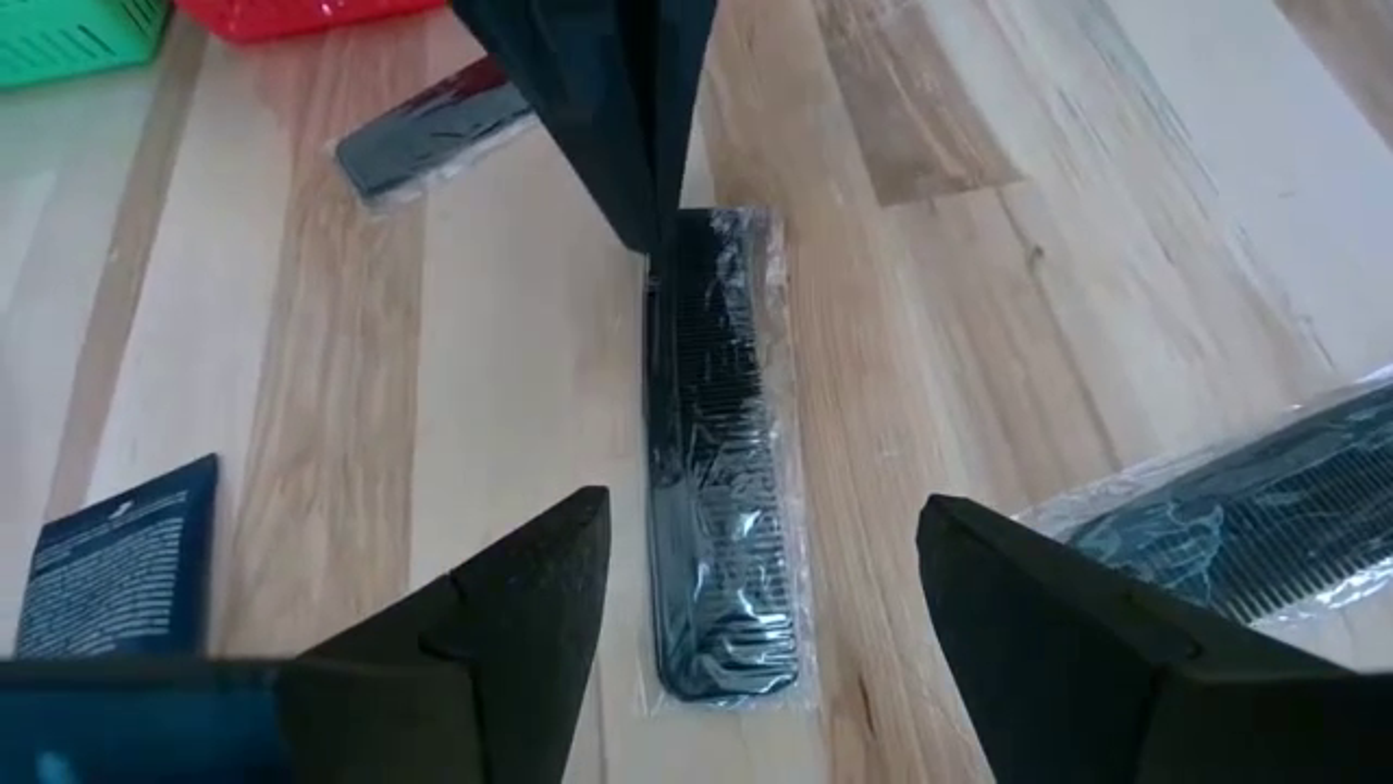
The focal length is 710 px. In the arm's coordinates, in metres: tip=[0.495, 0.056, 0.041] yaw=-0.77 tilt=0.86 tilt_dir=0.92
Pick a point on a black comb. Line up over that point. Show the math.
Black comb: pixel (723, 586)
Where the gripper would land: (776, 588)
Offset right in the image ≈ -0.012 m
Offset up in the image ≈ 0.001 m
Image right, in the arm's axes = (cos(yaw), sin(yaw)) = (cos(-0.77), sin(-0.77)) = (0.718, -0.696)
Image up, in the arm's axes = (-sin(yaw), cos(yaw)) = (0.696, 0.718)
Move = offset right · image right + offset up · image up = -0.012 · (0.718, -0.696) + 0.001 · (0.696, 0.718) = (-0.008, 0.009) m
New position = tip + move = (0.495, 0.056) + (-0.008, 0.009) = (0.487, 0.065) m
Distance to move = √((-0.008)² + 0.009²) = 0.012 m
Lined up to begin with (within 0.02 m)? 0.012 < 0.02, so yes
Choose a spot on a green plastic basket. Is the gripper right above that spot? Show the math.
Green plastic basket: pixel (66, 35)
Where the gripper would land: (776, 588)
Offset right in the image ≈ -0.235 m
Offset up in the image ≈ 0.188 m
Image right, in the arm's axes = (cos(yaw), sin(yaw)) = (cos(-0.77), sin(-0.77)) = (0.718, -0.696)
Image up, in the arm's axes = (-sin(yaw), cos(yaw)) = (0.696, 0.718)
Move = offset right · image right + offset up · image up = -0.235 · (0.718, -0.696) + 0.188 · (0.696, 0.718) = (-0.038, 0.299) m
New position = tip + move = (0.495, 0.056) + (-0.038, 0.299) = (0.457, 0.355) m
Distance to move = √((-0.038)² + 0.299²) = 0.301 m
Lined up (within 0.02 m)? 0.301 ≥ 0.02, so no
